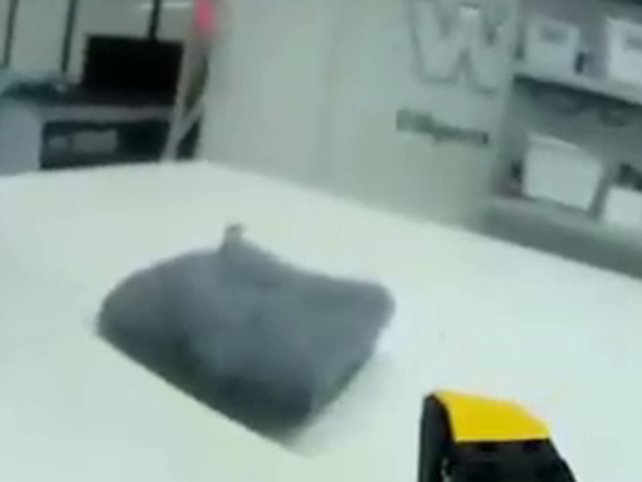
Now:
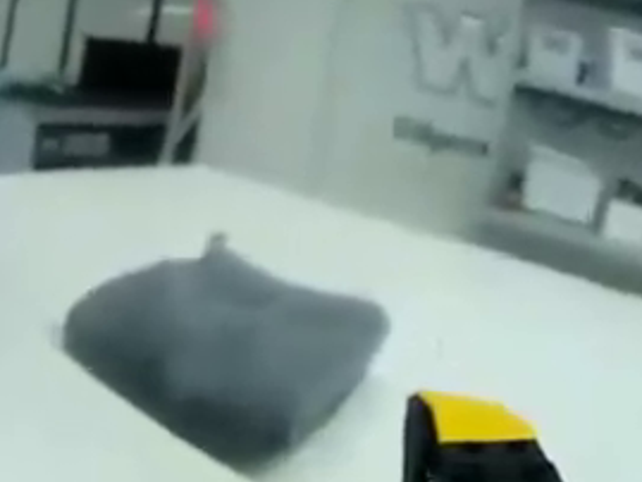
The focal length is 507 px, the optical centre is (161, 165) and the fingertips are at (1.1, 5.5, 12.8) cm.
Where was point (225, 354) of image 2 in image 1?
[250, 335]
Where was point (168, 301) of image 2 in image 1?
[195, 288]
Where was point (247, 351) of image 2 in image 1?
[267, 331]
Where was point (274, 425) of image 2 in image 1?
[294, 396]
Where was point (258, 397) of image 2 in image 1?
[280, 372]
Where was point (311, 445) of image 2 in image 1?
[328, 414]
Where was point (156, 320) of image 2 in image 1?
[186, 306]
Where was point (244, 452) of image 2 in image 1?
[271, 419]
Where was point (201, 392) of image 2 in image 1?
[231, 370]
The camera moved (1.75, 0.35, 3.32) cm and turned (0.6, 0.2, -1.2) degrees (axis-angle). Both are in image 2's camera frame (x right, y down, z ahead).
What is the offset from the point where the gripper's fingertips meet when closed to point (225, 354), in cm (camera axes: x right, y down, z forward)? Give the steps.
Match in image 1: (250, 335)
Lens distortion: small
With the camera's turn undone = (250, 335) rotated by (-0.6, -0.2, 1.2) degrees = (245, 343)
Disparity in x = 245 - 225 = 20 px
Pixels from centre = 245 - 161 = 84 px
Depth = (focal length * move right - pixels from centre * move ahead) / disparity = (507 * 1.75 - 84 * 3.32) / 20 = (887.25 - 278.88) / 20 = 608.37 / 20 = 30.4 cm
Right of the camera ~ 4.1 cm
Down from the camera ~ 12.0 cm
Offset = (right, down, depth) - fingertips = (4.1, 12.0, 30.4) - (1.1, 5.5, 12.8) = (3.0, 6.5, 17.6) cm
Between the fingers? no
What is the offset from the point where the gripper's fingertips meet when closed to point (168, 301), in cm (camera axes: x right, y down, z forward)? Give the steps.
Match in image 1: (195, 288)
Lens distortion: small
With the camera's turn undone = (195, 288) rotated by (-0.6, -0.2, 1.2) degrees = (191, 294)
Disparity in x = 191 - 168 = 23 px
Pixels from centre = 191 - 161 = 30 px
Depth = (focal length * move right - pixels from centre * move ahead) / disparity = (507 * 1.75 - 30 * 3.32) / 23 = (887.25 - 99.6) / 23 = 787.65 / 23 = 34.2 cm
Right of the camera ~ 0.5 cm
Down from the camera ~ 9.5 cm
Offset = (right, down, depth) - fingertips = (0.5, 9.5, 34.2) - (1.1, 5.5, 12.8) = (-0.6, 4.0, 21.4) cm
Between the fingers? no
